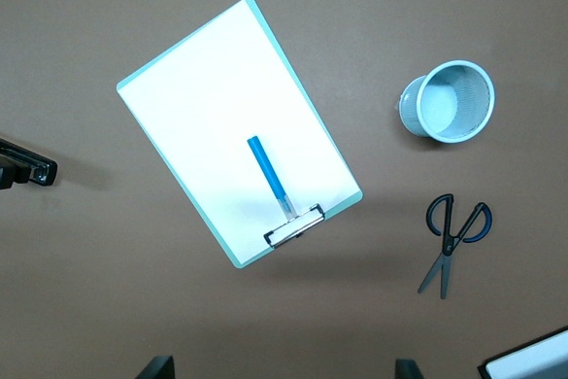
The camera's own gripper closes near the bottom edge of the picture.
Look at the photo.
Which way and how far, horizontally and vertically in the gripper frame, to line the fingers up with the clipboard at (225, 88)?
10.6 cm to the left, 21.4 cm up

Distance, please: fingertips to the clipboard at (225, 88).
44.7 cm

